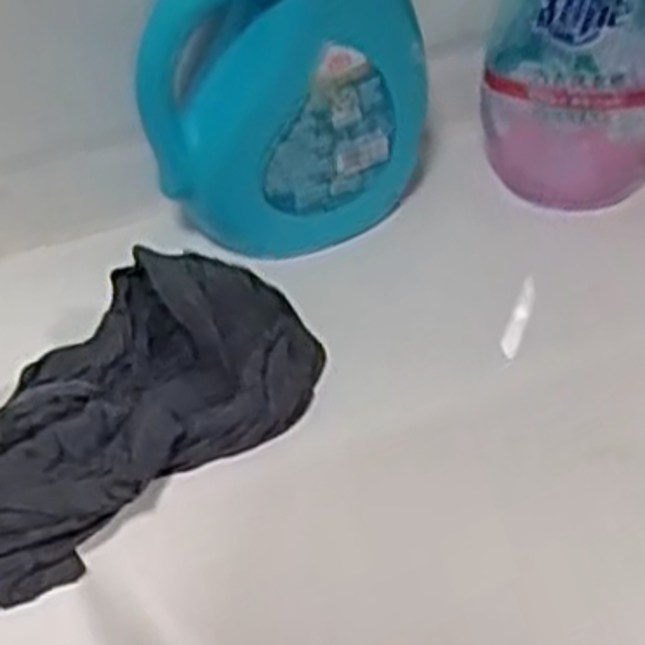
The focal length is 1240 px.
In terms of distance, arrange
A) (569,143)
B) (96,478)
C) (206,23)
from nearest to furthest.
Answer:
(96,478) → (206,23) → (569,143)

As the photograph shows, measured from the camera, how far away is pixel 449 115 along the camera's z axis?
760 mm

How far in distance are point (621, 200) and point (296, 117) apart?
0.681 feet

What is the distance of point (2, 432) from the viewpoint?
55.6 cm

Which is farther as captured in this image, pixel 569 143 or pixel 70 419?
pixel 569 143

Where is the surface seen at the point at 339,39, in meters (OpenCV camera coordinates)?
(0.008, -0.134, 0.603)

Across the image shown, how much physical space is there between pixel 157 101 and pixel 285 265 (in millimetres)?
113

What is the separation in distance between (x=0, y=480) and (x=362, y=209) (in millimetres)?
261

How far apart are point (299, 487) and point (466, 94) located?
0.956 feet

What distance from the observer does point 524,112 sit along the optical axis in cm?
67.3

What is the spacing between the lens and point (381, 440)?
61.2 cm

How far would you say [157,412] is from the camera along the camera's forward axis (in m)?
0.569

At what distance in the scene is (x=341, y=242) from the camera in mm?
688

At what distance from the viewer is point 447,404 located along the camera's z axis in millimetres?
625

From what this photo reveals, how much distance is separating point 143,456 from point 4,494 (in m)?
0.068

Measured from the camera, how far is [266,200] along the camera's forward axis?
641 millimetres

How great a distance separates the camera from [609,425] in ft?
2.094

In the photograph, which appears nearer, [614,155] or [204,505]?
[204,505]

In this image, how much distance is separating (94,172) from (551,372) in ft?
0.874

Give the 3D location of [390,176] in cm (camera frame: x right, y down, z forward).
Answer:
(3.6, -7.8, 68.0)

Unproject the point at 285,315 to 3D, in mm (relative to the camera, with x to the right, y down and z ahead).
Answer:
(-18, -3, 606)

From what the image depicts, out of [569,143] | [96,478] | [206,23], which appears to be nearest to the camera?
[96,478]
